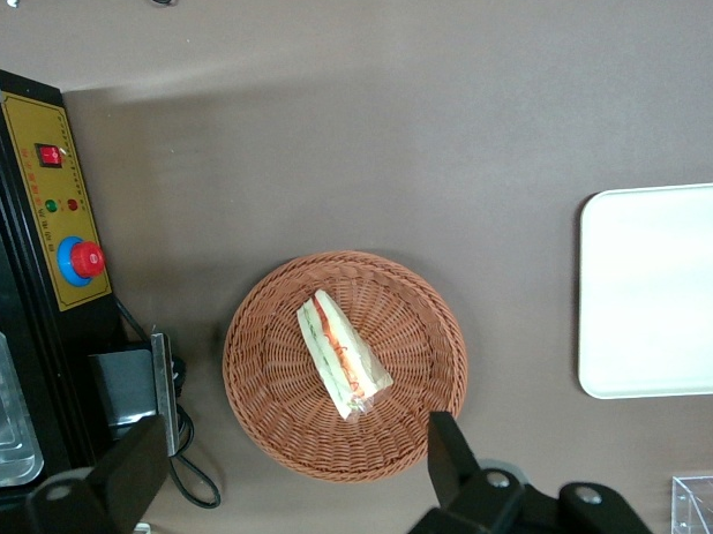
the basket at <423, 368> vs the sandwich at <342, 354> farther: the basket
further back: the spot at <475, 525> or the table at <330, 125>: the table at <330, 125>
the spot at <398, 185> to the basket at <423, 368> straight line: 0.233 m
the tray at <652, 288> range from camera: 0.548 m
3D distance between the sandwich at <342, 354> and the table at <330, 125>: 0.269 m
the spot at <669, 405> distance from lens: 0.576 m
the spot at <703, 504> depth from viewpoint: 0.596 m
